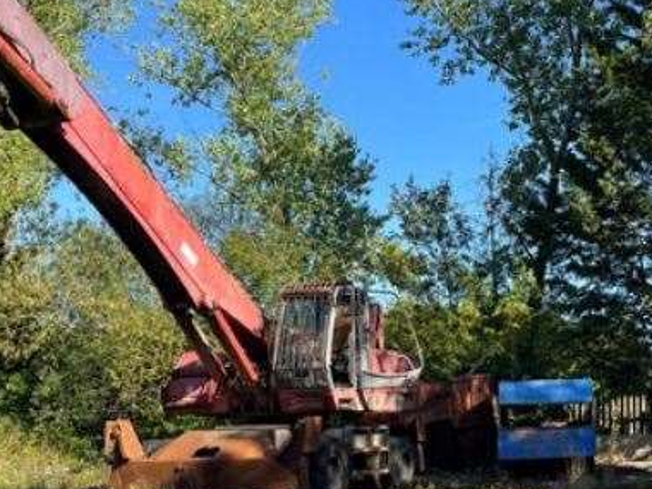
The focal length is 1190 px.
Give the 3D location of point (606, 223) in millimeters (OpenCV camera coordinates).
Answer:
(6055, -446, 25499)

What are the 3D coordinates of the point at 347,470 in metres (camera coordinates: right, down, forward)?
(0.28, 2.91, 15.26)

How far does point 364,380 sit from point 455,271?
16.5 meters

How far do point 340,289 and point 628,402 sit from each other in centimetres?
1231

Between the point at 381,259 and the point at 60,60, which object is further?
the point at 381,259

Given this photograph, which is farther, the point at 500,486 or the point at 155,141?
the point at 155,141

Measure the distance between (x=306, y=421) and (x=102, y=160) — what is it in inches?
160

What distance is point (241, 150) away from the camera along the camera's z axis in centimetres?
3863

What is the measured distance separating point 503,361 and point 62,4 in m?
14.6

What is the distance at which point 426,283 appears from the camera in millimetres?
32701

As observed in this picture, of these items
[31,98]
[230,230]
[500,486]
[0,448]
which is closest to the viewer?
[31,98]

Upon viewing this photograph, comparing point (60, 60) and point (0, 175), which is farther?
point (0, 175)

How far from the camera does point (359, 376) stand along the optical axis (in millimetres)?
16213

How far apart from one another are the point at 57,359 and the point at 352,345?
38.9 feet

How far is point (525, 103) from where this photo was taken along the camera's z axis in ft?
103

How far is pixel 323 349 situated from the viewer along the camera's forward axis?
1514cm

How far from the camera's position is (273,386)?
1534cm

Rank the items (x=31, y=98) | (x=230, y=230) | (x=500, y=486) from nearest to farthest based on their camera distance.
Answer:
(x=31, y=98), (x=500, y=486), (x=230, y=230)

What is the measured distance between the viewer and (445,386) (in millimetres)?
19911

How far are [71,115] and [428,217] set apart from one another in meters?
22.5

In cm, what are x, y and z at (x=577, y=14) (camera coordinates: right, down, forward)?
(647, -592, 3055)

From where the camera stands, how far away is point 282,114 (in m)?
38.8

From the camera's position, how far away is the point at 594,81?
27997mm
